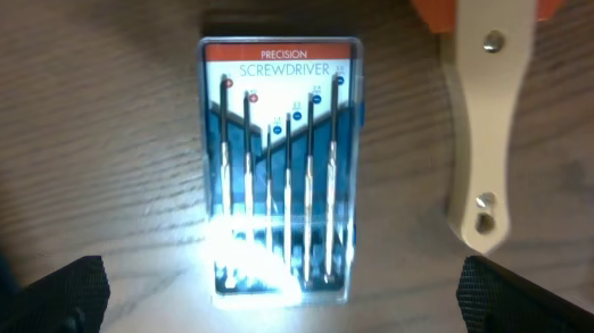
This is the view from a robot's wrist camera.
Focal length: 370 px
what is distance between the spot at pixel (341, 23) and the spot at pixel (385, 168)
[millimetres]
75 mm
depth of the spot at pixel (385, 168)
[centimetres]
19.1 cm
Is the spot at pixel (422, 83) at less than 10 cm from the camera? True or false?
false
